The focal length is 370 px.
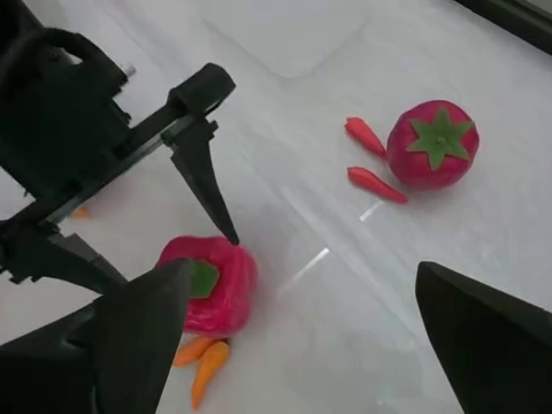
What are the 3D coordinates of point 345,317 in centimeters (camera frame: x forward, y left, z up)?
(29.6, -5.5, -8.8)

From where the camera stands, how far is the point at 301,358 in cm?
29.1

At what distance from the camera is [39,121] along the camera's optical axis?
0.183m

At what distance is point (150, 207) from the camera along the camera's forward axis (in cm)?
36.3

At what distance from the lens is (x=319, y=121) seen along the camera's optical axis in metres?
0.362

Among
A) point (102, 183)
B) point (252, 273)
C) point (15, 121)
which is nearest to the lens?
point (15, 121)

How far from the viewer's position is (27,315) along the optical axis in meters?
0.347

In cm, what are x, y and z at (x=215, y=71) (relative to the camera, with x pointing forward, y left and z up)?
(22.1, 3.6, 8.0)

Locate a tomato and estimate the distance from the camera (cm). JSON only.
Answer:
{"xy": [431, 145], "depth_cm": 26.9}

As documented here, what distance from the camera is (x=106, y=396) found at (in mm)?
62

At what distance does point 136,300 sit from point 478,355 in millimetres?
73

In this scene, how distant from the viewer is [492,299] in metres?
0.080

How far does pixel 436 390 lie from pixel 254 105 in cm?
29.7

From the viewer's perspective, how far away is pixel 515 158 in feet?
1.040

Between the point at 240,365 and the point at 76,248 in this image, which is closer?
the point at 76,248

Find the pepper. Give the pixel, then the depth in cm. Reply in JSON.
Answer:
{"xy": [204, 285], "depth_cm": 25.0}

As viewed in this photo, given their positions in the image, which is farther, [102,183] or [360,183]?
[360,183]

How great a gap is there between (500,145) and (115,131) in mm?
307

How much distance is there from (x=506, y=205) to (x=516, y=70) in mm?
135
